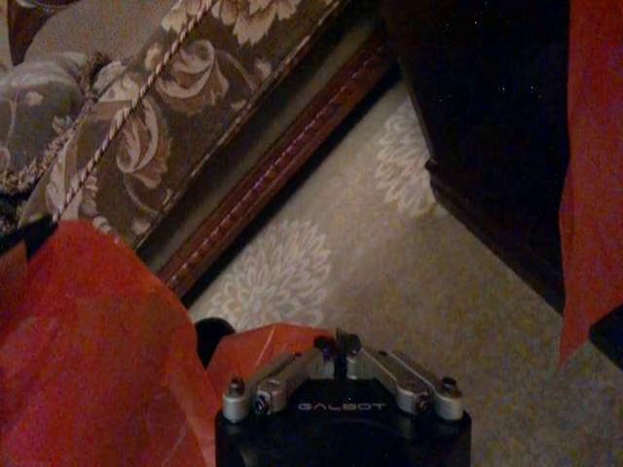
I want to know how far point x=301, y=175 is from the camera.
That's 1008 mm.
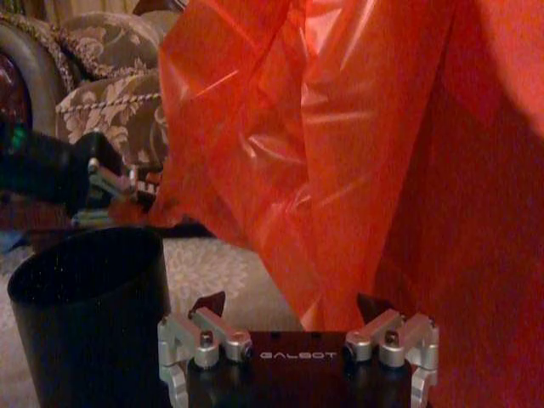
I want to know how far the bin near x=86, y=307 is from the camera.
That's 369 mm.
